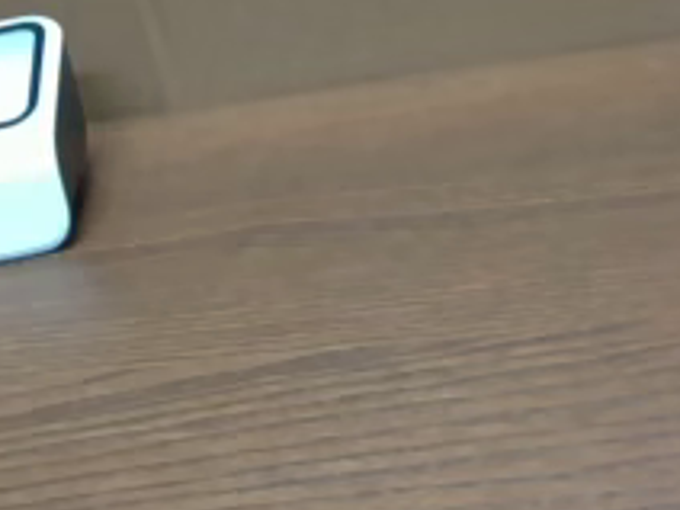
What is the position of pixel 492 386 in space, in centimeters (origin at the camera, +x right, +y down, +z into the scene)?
(5.3, 4.6, 38.6)

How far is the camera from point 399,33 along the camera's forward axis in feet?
2.019

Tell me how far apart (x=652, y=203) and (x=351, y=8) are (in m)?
0.227

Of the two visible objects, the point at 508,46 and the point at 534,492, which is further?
the point at 508,46

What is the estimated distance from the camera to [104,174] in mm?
586

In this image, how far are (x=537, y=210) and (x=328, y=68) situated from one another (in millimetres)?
200

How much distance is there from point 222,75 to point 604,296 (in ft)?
1.001

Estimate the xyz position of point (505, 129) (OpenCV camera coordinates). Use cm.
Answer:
(8.4, -6.6, 54.7)

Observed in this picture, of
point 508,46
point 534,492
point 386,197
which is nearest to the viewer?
point 534,492

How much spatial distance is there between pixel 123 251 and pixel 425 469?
0.709ft

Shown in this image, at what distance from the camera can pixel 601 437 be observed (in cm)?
35.7

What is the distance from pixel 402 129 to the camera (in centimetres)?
56.8

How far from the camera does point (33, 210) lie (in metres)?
0.506

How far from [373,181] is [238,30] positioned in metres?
0.156

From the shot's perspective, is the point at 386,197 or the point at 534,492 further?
the point at 386,197

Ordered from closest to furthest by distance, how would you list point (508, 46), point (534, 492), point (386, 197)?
1. point (534, 492)
2. point (386, 197)
3. point (508, 46)

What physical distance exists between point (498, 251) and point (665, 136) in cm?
11.9

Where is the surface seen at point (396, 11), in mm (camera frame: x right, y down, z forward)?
(32, -144, 608)

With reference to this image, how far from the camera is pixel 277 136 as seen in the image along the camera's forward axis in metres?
0.587

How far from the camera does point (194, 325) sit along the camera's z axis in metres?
0.448

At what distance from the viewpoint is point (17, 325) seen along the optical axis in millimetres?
470

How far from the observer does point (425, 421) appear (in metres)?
0.377
